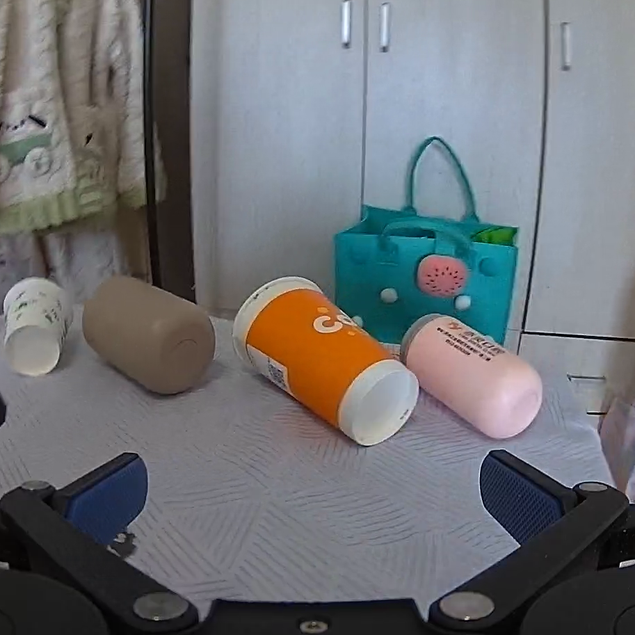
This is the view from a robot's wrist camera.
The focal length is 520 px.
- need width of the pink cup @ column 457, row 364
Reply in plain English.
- 58 millimetres
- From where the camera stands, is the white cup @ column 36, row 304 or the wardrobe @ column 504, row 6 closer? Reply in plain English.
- The white cup, by the look of it.
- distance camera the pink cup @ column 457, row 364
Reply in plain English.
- Roughly 361 millimetres from the viewpoint.
